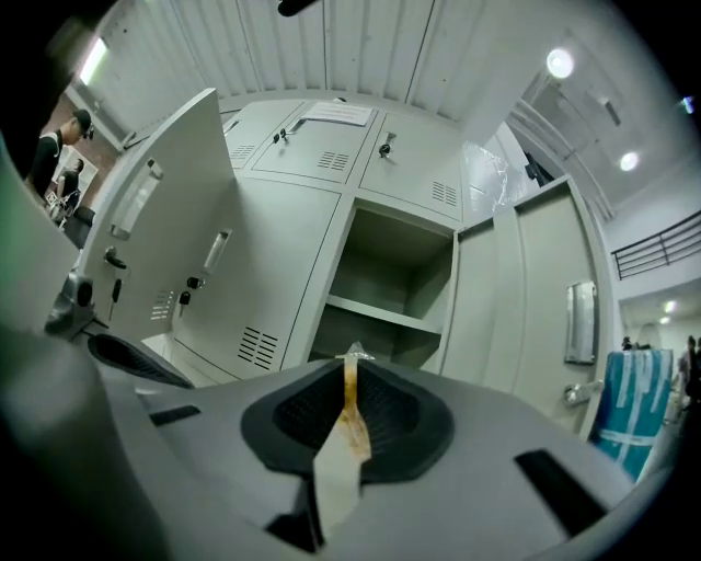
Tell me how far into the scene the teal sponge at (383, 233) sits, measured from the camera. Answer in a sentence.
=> I can't tell, because I don't see any teal sponge.
